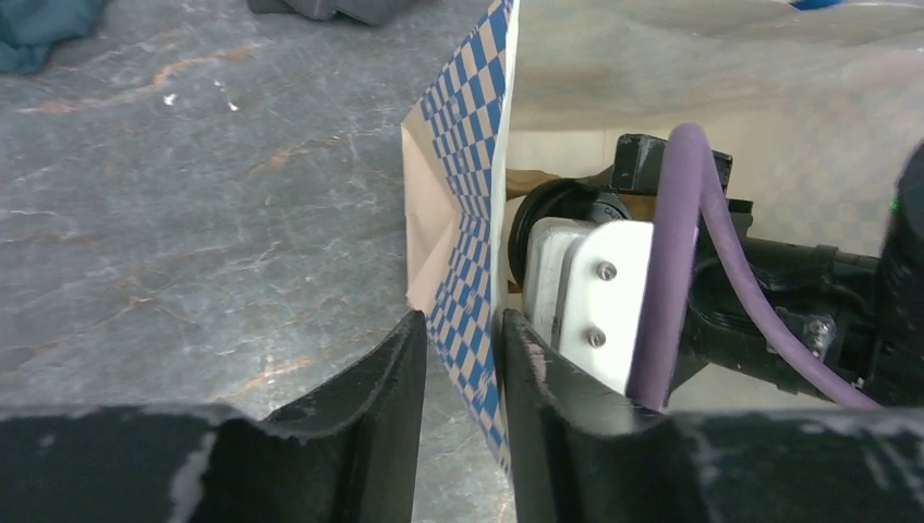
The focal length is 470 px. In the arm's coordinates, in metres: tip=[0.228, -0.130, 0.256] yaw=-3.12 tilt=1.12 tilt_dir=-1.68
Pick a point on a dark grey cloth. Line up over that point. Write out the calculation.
Dark grey cloth: at (65, 26)
Spot straight below the gripper: (463, 321)
Gap right in the picture ≈ -0.250 m
Gap up in the picture ≈ 0.237 m
Picture right, in the arm's axes = (cos(yaw), sin(yaw)) = (cos(-3.12), sin(-3.12)) = (-1.000, -0.022)
Picture up, in the arm's axes = (-sin(yaw), cos(yaw)) = (0.022, -1.000)
Move = gap right * picture right + gap up * picture up = -0.250 * (-1.000, -0.022) + 0.237 * (0.022, -1.000) = (0.255, -0.231) m
New position = tip + move = (0.228, -0.130) + (0.255, -0.231) = (0.483, -0.361) m
Length of the move = sqrt(0.255^2 + (-0.231)^2) = 0.344 m
Already lined up (within 0.02 m)? 0.344 >= 0.02, so no
